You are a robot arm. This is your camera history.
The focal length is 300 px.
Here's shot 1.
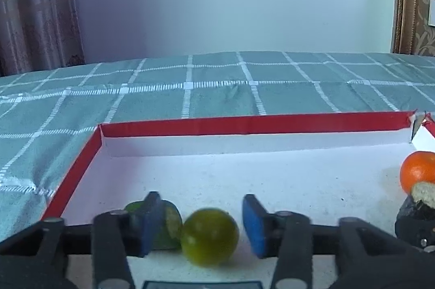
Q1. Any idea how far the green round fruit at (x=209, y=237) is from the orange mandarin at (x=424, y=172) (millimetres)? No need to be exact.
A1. 171 mm

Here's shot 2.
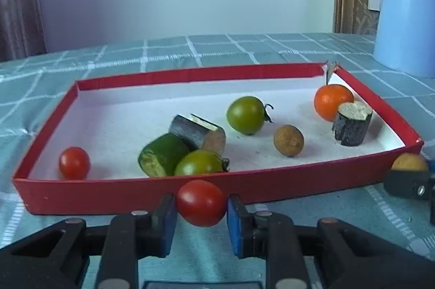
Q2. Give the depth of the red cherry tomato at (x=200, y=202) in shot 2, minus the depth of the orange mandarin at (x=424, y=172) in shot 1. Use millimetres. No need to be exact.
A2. -51 mm

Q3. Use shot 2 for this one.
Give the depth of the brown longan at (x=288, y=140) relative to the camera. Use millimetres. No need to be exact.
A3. 237 mm

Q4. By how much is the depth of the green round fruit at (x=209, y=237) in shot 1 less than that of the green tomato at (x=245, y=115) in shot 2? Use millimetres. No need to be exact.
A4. 125 mm

